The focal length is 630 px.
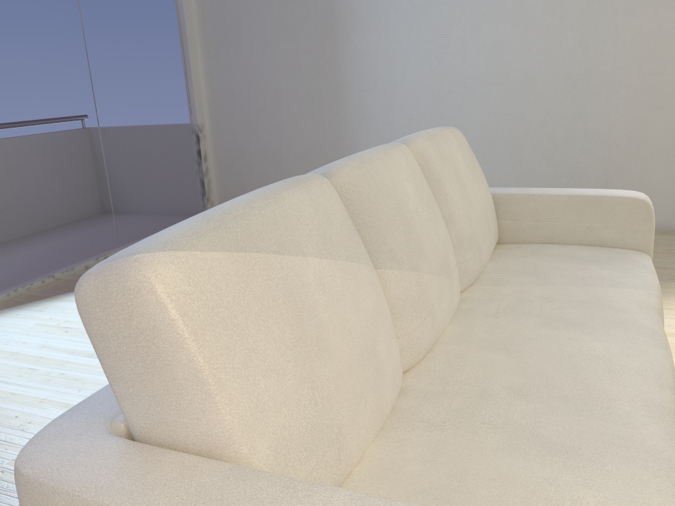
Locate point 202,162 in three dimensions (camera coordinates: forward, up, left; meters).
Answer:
(5.00, 0.72, 1.07)

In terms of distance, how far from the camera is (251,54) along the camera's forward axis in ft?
15.5

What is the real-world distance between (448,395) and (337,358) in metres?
0.37

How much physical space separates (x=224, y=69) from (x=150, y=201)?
1.19 metres

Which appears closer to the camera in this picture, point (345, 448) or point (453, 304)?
point (345, 448)

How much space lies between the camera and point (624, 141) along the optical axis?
3.89m

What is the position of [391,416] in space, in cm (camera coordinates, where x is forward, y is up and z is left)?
(127, -33, -11)

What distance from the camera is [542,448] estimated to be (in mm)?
1117

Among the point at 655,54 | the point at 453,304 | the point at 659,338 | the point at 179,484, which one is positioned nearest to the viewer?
the point at 179,484

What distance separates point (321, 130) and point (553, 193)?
253 centimetres

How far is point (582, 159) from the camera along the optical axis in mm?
4017

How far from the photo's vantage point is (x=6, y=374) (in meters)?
2.48

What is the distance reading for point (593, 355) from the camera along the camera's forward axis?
4.81ft

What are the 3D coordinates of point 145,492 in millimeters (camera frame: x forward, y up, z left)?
(762, -292, 234)

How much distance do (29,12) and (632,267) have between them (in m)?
3.34

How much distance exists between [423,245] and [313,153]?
10.7ft

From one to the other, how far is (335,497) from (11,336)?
262cm

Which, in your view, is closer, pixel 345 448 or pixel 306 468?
pixel 306 468

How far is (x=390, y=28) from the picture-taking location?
427 centimetres

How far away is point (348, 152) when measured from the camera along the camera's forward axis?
4629 millimetres

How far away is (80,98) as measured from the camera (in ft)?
12.7

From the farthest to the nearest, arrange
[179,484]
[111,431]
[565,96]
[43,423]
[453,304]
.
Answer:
[565,96]
[43,423]
[453,304]
[111,431]
[179,484]

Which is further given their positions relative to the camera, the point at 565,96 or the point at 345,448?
the point at 565,96
